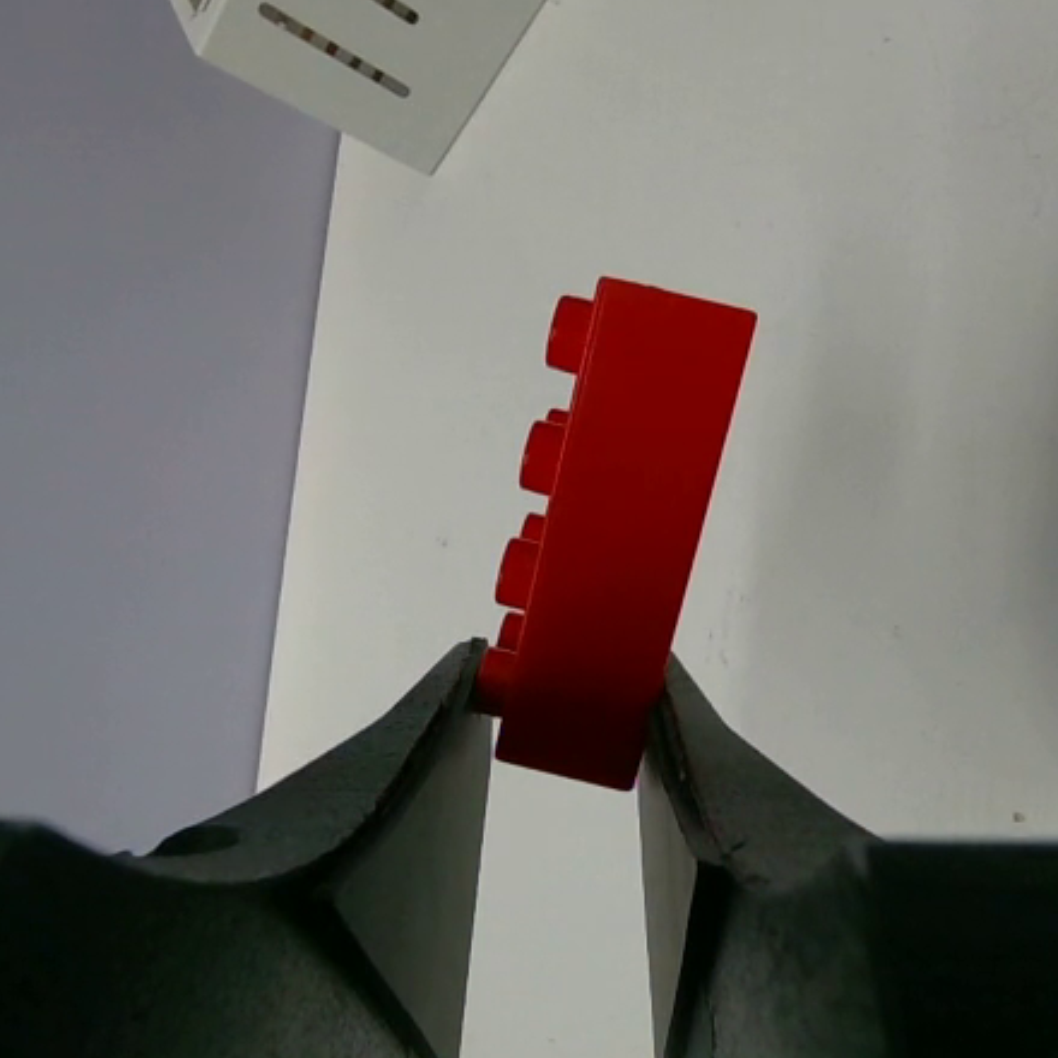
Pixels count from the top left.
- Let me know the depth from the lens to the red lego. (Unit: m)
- 0.114m
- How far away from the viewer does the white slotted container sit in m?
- 0.438m
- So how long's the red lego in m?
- 0.063m
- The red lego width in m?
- 0.020m
